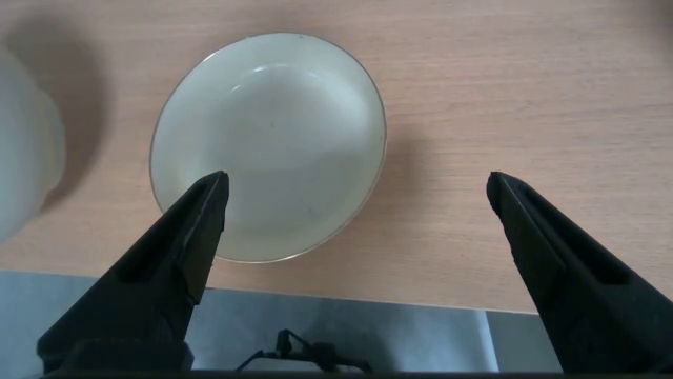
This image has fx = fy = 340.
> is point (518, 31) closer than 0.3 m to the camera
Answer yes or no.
yes
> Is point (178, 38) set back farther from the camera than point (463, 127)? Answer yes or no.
yes
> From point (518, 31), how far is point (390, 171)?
roughly 0.135 m
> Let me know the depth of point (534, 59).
roughly 0.225 m
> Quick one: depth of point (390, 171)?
roughly 0.215 m
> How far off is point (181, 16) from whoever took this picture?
roughly 0.302 m
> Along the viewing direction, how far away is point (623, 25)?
roughly 0.221 m
